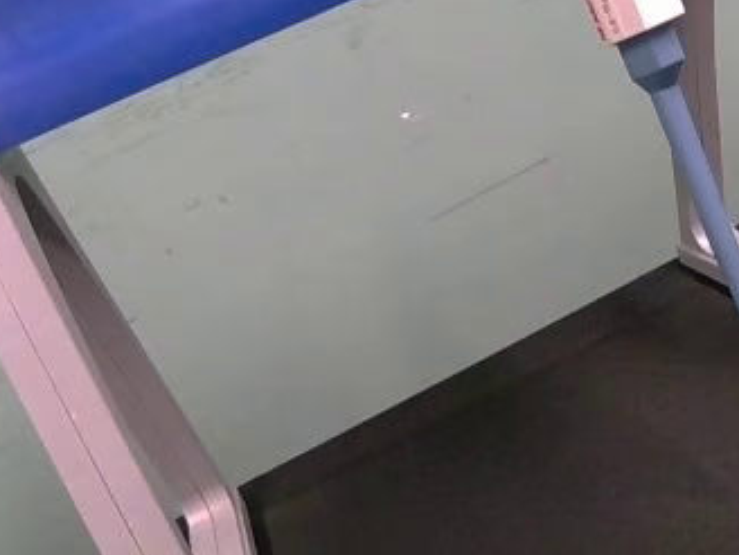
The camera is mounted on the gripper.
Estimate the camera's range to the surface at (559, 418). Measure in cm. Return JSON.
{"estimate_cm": 38}

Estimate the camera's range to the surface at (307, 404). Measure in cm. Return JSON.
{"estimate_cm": 75}

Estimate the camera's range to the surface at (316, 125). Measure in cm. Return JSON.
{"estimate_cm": 66}

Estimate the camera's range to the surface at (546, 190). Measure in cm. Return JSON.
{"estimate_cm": 72}

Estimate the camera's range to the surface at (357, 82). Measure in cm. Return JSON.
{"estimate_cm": 66}

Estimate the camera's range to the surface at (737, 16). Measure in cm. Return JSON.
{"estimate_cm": 71}

